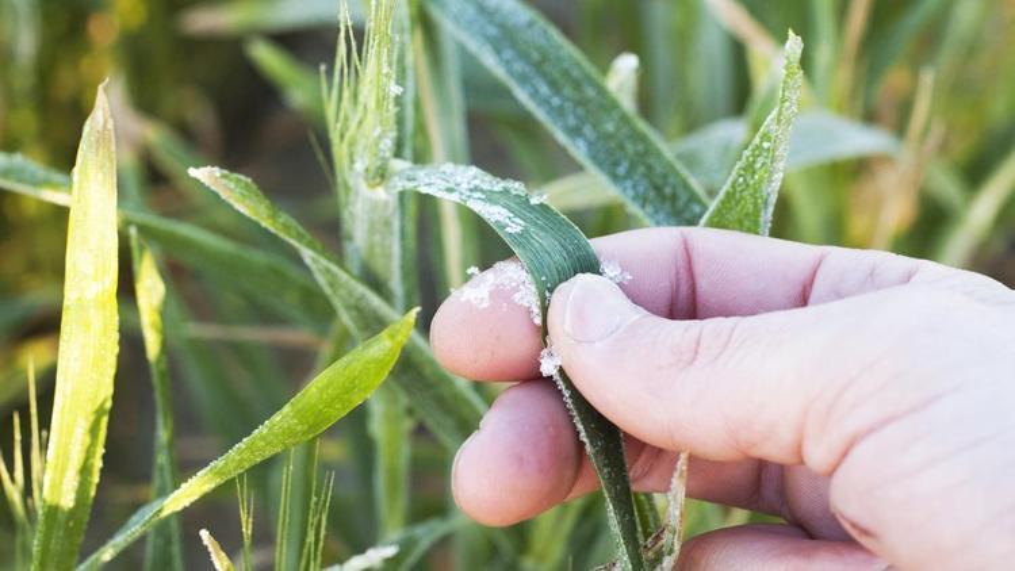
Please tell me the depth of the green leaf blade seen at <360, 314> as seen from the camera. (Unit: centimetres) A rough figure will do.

30 centimeters

